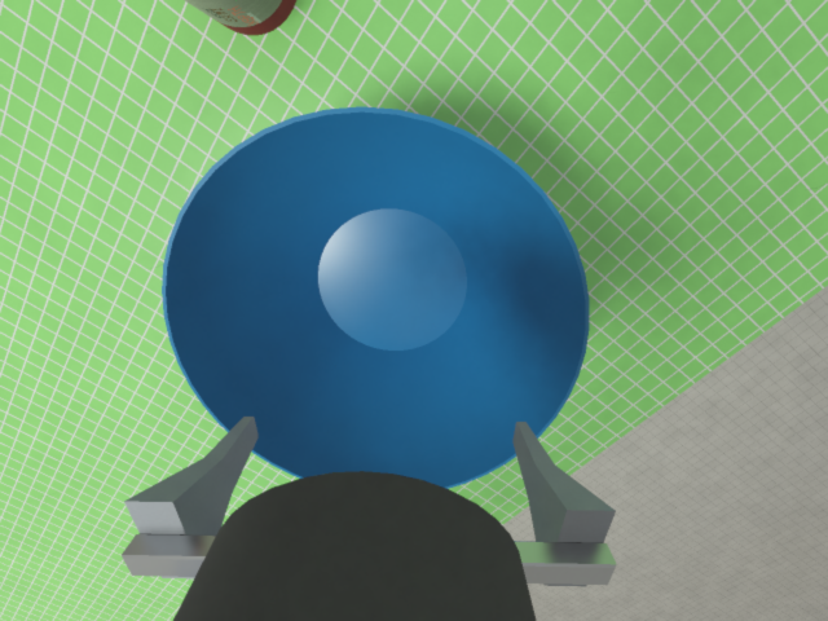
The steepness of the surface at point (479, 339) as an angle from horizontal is 57°.
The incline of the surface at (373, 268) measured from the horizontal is 0°.
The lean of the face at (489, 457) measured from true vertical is 12°.
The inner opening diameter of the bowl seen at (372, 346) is 8.1 inches.
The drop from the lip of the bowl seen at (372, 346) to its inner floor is 3.7 inches.
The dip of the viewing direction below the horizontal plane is 67°.
